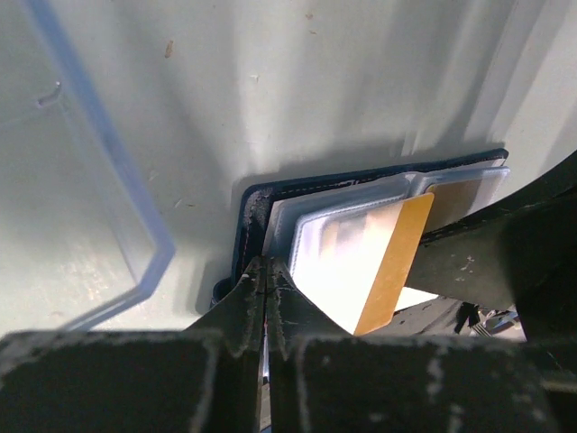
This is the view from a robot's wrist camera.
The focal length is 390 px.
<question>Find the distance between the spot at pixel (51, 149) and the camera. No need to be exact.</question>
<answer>9 cm</answer>
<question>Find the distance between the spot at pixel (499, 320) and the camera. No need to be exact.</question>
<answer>33 cm</answer>
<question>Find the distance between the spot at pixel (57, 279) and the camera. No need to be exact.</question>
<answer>11 cm</answer>
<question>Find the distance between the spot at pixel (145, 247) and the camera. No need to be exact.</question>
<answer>12 cm</answer>
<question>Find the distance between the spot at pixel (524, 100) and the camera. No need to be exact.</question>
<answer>18 cm</answer>
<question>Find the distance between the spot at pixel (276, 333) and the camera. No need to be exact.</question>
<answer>8 cm</answer>
